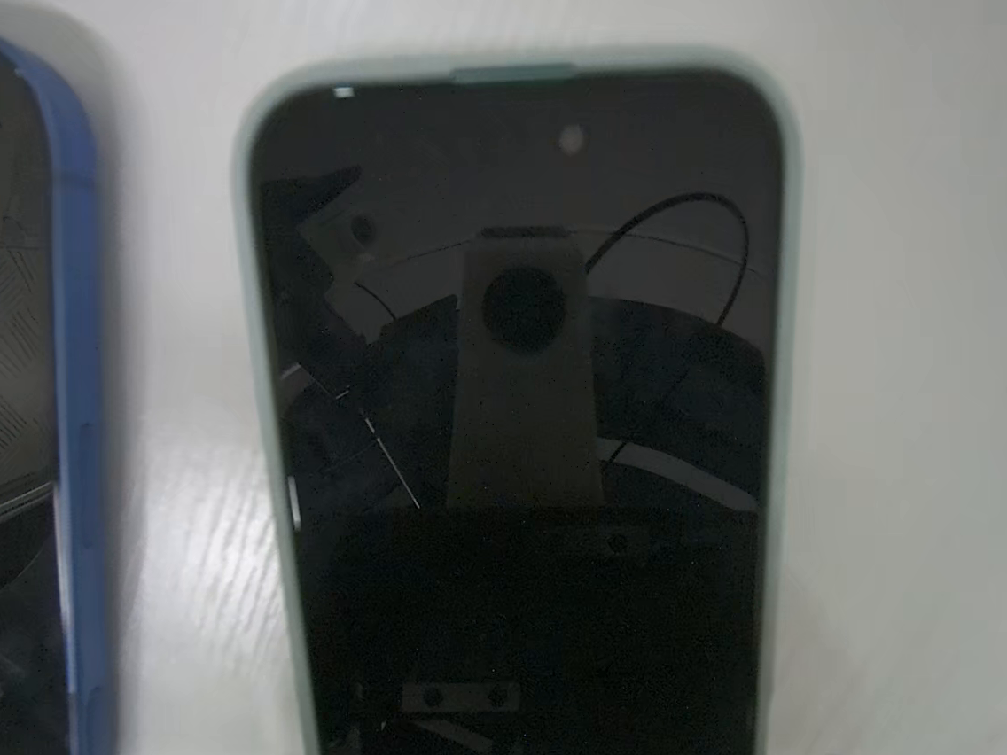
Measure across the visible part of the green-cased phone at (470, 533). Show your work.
Real size ≈ 7.4 cm
Opposite edges: (282, 533), (767, 533)
Apparent size = 767 - 282 = 485 px
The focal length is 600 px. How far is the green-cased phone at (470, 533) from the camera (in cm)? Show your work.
Distance = focal length × real size / apparent size = 600 × 7.4 / 485 = 9.2 cm
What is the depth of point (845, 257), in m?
0.09
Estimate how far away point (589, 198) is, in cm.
8.1
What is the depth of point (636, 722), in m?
0.10
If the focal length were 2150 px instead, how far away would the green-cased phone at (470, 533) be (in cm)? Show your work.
Distance = focal length × real size / apparent size = 2150 × 7.4 / 485 = 32.8 cm
